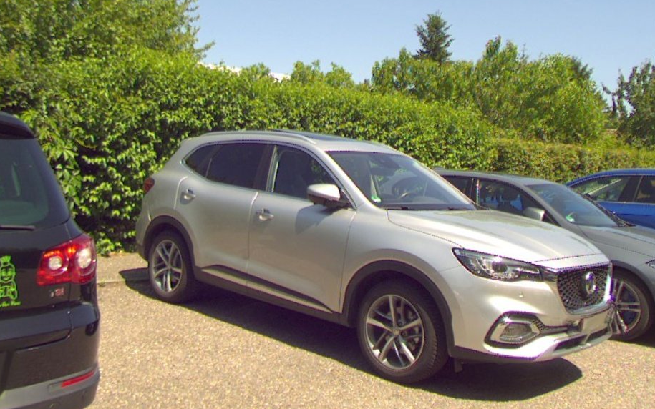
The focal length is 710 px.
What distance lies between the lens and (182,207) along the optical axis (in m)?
6.55

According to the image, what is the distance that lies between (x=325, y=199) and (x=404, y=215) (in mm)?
647

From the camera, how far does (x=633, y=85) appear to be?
30109mm

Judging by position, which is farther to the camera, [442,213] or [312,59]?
[312,59]

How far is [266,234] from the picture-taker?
19.2ft

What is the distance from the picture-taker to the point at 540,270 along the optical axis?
473 cm

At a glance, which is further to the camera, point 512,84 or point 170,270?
point 512,84

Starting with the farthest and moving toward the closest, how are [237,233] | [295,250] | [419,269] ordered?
[237,233] > [295,250] > [419,269]

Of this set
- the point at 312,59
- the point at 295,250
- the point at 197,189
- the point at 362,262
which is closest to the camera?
the point at 362,262

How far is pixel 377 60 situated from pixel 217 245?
16.0 meters

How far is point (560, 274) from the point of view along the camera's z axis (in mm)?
4833

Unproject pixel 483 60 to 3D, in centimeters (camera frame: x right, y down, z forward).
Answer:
(412, -372, 1937)

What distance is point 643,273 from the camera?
6.81 metres

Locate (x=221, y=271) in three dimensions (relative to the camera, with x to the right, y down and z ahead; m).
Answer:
(-0.94, 0.57, 6.23)

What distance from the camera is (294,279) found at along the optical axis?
5.61m

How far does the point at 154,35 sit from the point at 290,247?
787cm

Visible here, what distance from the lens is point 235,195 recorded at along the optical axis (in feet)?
20.3

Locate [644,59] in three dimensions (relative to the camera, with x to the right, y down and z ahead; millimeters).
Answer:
(12702, -5652, 29883)

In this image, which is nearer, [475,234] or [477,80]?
[475,234]

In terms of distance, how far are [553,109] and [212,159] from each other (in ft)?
52.2

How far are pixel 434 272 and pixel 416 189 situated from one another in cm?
166

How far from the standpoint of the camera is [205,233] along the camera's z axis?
642 cm

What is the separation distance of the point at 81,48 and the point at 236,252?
18.6 feet
